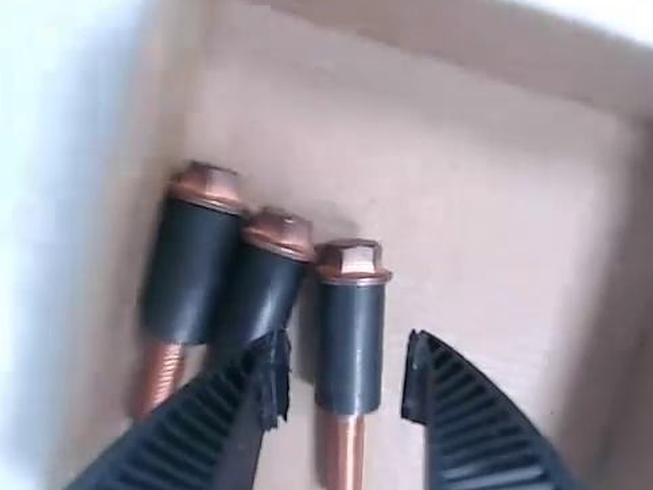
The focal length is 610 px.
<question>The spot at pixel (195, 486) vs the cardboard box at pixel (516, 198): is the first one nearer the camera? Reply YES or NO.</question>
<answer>YES</answer>
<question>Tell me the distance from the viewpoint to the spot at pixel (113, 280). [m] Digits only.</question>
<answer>0.13</answer>
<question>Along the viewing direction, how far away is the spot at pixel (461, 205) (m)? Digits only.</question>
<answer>0.18</answer>
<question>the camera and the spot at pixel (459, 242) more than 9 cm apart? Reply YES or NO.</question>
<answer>YES</answer>
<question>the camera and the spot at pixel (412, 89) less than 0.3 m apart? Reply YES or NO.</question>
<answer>YES</answer>
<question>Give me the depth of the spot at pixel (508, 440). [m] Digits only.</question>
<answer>0.10</answer>
